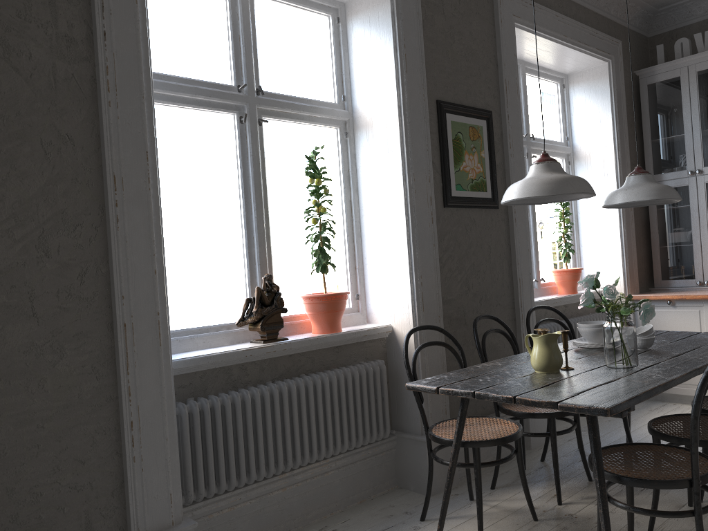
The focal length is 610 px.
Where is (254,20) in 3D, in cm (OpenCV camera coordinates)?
(-65, -126, 315)

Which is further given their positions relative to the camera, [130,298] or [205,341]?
[205,341]

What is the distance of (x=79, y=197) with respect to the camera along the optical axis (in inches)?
84.7

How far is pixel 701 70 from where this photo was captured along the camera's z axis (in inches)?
194

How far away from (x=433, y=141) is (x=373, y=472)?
186cm

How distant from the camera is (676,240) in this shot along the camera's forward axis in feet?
16.8

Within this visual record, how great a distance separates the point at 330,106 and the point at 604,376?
2061 mm

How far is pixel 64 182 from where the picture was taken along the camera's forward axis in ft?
6.96

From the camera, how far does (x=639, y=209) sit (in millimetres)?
5285

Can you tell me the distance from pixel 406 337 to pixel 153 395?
1.22 m

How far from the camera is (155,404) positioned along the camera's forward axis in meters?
2.27

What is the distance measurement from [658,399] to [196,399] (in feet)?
12.5

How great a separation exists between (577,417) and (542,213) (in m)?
8.72

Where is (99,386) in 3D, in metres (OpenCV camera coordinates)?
(-0.99, 0.43, 2.17)

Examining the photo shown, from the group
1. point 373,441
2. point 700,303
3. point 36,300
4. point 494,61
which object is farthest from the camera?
point 700,303

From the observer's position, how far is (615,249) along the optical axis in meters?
5.04

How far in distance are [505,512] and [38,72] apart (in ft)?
8.88

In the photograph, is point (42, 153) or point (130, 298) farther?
point (130, 298)

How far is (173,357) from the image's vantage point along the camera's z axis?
2591 millimetres

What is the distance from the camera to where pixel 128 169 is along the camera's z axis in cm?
225

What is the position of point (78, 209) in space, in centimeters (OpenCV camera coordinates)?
(-106, -20, 215)

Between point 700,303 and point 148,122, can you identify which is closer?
point 148,122

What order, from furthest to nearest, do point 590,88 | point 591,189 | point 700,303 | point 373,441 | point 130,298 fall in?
1. point 590,88
2. point 700,303
3. point 373,441
4. point 591,189
5. point 130,298
